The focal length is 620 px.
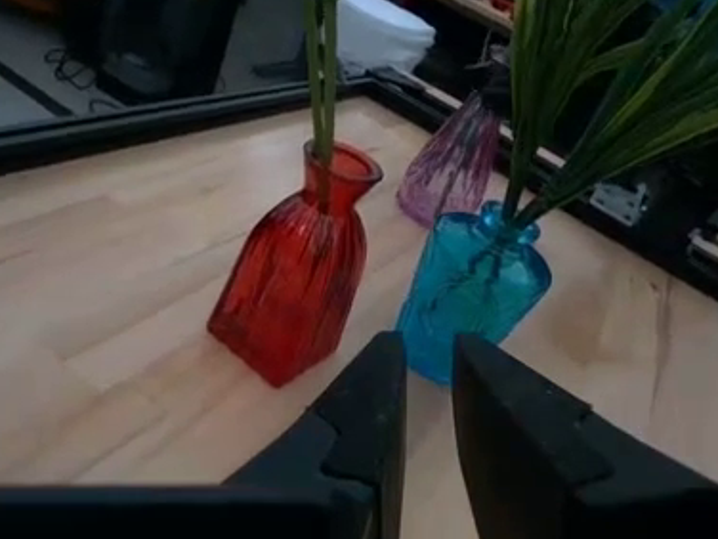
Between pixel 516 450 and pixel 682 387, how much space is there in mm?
445

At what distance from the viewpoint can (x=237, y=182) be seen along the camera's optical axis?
45.3cm

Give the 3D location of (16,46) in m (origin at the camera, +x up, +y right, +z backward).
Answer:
(0.804, -1.236, -2.232)

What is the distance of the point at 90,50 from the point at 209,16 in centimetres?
45.8

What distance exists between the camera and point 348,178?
27.2cm

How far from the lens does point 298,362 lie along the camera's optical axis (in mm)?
310

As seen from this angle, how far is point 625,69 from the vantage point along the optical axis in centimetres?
25.1

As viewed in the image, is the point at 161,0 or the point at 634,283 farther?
the point at 161,0

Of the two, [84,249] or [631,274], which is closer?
[84,249]

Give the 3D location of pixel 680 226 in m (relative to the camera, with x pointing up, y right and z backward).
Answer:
(0.044, 0.332, -0.624)

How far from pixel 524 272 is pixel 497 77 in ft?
0.686

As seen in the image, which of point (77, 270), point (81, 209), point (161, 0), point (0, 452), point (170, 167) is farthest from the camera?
point (161, 0)

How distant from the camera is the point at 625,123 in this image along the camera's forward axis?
0.250 metres

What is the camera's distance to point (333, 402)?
0.076 metres

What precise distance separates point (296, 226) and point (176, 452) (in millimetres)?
109

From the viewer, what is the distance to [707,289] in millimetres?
612

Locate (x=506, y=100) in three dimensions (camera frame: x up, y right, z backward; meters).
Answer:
(0.123, 0.108, -0.444)

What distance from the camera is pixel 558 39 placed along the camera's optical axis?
0.266 m

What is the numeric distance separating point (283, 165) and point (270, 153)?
1.7cm

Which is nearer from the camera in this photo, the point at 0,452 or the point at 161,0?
the point at 0,452

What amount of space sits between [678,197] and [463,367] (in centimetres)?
61.6

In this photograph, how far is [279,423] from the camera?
0.291 metres

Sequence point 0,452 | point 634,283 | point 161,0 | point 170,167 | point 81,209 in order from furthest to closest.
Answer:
point 161,0 > point 634,283 > point 170,167 > point 81,209 > point 0,452
